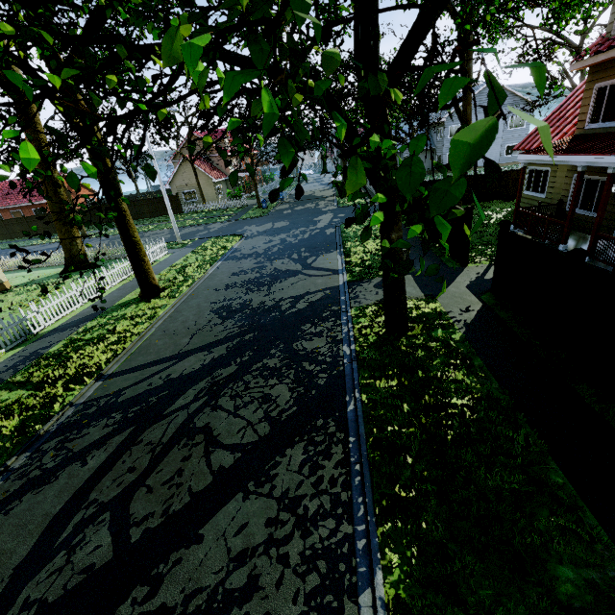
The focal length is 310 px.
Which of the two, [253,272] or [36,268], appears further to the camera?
[36,268]

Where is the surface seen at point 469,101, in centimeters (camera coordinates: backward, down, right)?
(-1730, -1159, 911)

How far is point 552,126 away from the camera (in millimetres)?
15258

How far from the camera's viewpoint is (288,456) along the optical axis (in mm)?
5500

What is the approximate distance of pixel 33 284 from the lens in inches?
671

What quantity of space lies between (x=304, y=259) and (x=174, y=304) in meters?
6.60

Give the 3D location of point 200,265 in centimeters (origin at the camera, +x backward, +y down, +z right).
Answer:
(-1717, -233, -598)

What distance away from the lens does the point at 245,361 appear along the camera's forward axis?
27.3 ft

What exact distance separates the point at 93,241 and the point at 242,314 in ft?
89.4

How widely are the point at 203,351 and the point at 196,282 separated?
6646mm

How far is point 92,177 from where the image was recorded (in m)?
2.44

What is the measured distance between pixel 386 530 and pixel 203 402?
459 centimetres

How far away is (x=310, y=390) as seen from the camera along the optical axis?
698cm

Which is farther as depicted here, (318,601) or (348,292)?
(348,292)

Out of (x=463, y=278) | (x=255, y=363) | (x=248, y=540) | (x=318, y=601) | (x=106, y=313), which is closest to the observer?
(x=318, y=601)

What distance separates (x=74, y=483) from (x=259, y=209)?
3220 centimetres

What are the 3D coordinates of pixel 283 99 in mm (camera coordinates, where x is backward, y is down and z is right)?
(-2465, -1668, -189)

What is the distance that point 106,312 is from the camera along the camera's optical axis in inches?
494

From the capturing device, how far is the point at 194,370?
8266mm

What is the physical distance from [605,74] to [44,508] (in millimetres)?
19445

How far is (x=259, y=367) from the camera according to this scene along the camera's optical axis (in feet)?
26.2

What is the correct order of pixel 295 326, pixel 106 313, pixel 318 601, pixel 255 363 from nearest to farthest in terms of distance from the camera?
pixel 318 601, pixel 255 363, pixel 295 326, pixel 106 313

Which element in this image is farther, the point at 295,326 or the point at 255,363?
the point at 295,326
